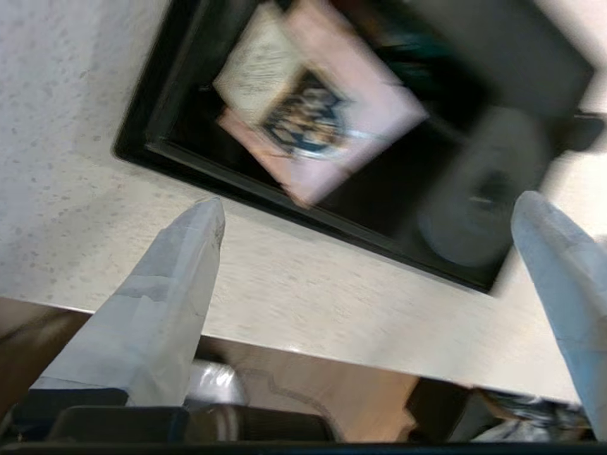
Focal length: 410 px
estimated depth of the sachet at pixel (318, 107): 19.7 cm
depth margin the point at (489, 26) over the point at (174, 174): 6.6 cm
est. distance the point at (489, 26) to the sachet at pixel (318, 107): 21.9 cm
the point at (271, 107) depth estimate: 20.4 cm
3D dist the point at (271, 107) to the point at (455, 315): 30.8 cm
